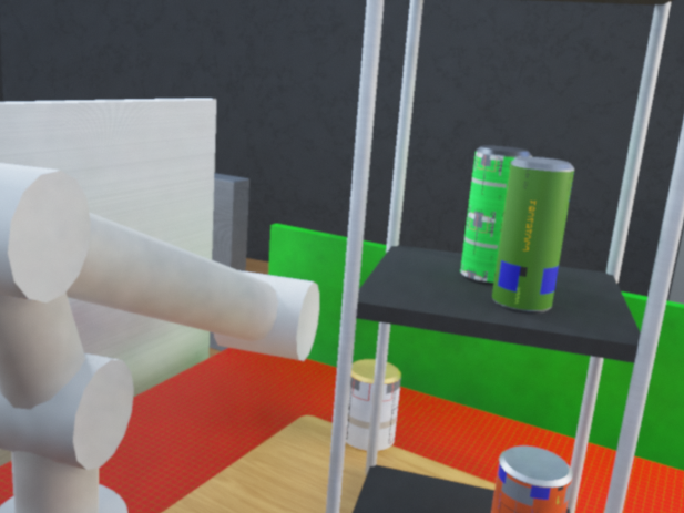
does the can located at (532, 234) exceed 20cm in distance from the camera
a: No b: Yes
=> b: Yes
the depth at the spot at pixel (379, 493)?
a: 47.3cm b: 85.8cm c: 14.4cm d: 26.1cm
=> b: 85.8cm
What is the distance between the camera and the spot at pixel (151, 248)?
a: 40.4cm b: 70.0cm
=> b: 70.0cm
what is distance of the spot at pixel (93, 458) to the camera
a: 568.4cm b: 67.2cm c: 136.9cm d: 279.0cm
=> b: 67.2cm
